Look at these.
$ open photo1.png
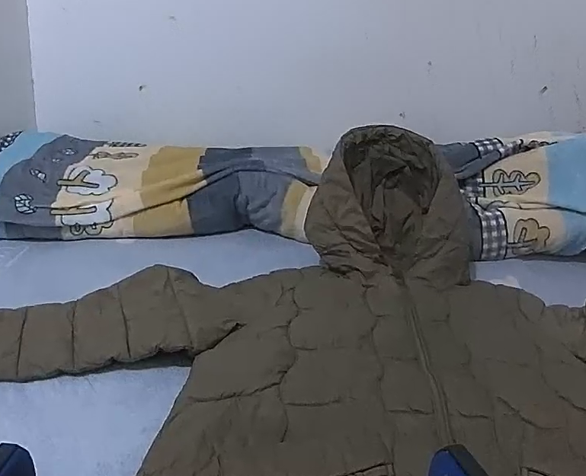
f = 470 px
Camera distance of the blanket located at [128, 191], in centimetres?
89 cm.
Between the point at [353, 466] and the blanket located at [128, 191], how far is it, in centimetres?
71 cm.
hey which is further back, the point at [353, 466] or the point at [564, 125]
The point at [564, 125].
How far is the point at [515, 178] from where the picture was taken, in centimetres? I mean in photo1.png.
91 cm.
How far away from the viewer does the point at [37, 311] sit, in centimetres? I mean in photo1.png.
57 cm.
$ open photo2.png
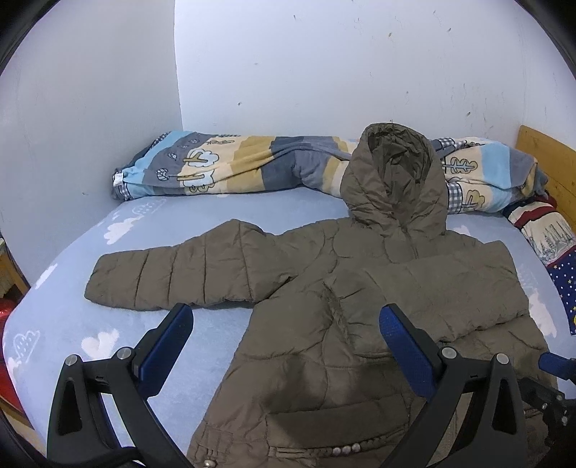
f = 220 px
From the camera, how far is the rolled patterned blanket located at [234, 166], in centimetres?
62 cm.
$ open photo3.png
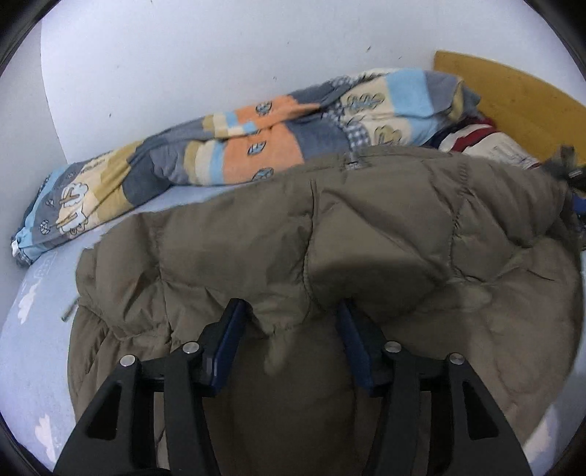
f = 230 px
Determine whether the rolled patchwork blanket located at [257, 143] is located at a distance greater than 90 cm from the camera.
No.
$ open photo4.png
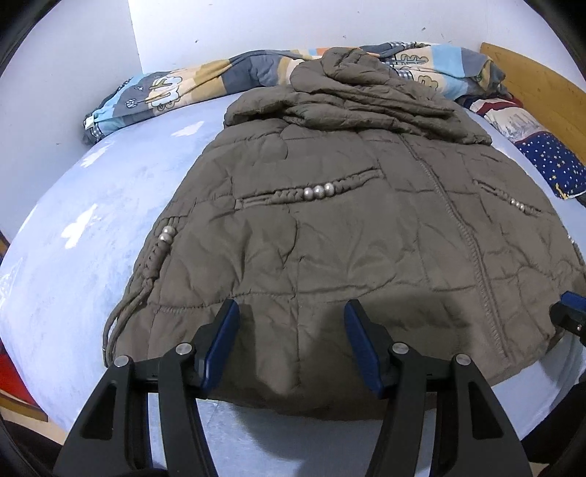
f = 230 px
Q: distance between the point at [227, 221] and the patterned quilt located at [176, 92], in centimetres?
69 cm.
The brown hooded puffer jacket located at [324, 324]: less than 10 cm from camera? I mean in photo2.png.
No.
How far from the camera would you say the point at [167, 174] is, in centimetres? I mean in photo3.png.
46 cm.
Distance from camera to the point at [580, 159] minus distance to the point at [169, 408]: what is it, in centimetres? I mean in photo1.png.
41 cm.
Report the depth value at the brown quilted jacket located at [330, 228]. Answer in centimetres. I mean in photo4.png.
17 cm.
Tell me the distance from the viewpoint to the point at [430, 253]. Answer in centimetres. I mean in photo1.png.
71 cm.
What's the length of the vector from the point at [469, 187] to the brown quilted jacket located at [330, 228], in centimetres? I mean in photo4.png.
17 cm.
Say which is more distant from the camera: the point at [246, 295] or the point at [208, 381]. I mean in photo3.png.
The point at [246, 295].
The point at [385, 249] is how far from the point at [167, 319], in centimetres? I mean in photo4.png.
15 cm.
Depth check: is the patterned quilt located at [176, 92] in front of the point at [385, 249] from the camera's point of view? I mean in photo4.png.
No.
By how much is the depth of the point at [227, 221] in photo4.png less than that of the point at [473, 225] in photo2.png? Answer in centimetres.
32 cm.
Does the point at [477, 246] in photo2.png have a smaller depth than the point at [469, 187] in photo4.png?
No.
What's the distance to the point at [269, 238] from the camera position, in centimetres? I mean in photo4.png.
16 cm.
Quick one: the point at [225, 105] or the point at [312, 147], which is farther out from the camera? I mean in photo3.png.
The point at [225, 105].
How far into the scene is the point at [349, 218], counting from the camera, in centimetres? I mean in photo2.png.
48 cm.
